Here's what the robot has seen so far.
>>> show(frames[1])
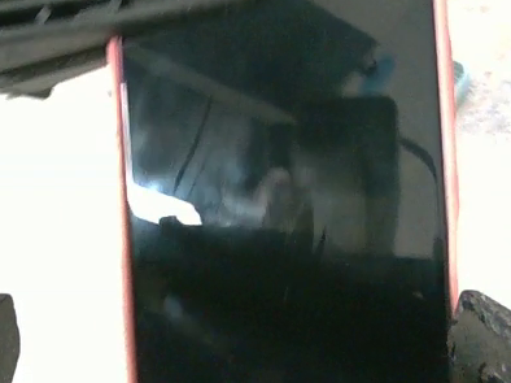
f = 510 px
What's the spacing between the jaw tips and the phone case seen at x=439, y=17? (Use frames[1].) Approximately 2.8 inches
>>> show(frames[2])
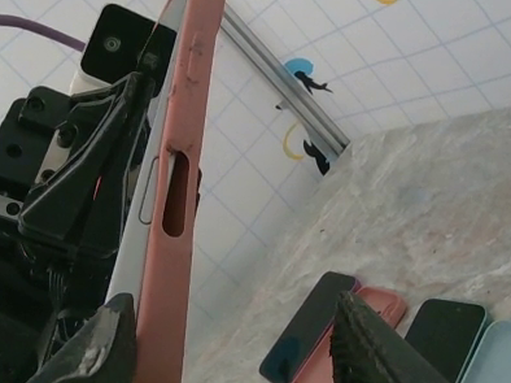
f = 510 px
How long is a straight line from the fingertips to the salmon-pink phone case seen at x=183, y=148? Approximately 1.7 inches
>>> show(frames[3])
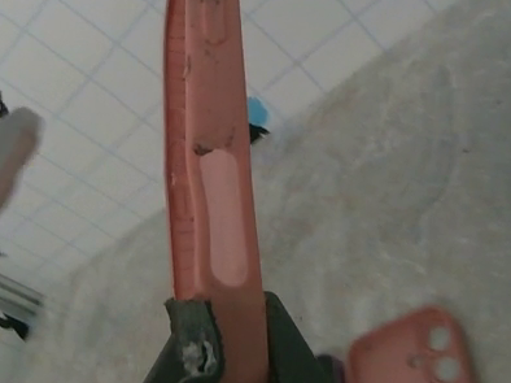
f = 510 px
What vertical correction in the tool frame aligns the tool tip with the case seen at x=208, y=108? Up: 1.6 inches
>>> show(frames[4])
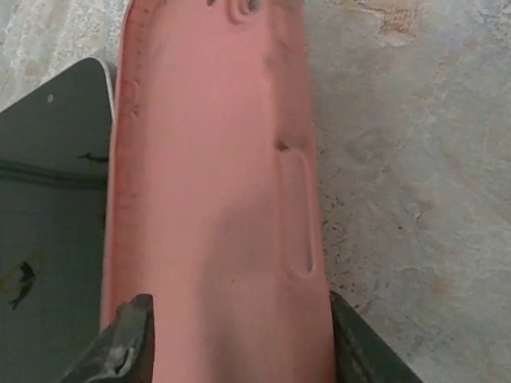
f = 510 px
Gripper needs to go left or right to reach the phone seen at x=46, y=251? Left
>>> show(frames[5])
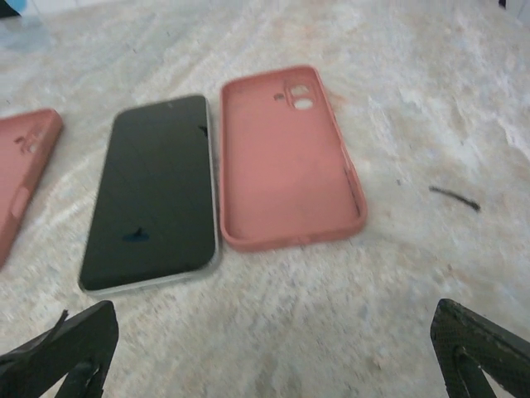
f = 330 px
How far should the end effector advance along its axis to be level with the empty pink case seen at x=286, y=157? Approximately 4.9 inches
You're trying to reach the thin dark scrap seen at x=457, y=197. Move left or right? Right
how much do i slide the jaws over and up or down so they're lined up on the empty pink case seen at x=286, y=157 Right: 0.3 inches, up: 0.3 inches
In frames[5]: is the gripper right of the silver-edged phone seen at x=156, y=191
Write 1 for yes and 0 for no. 1
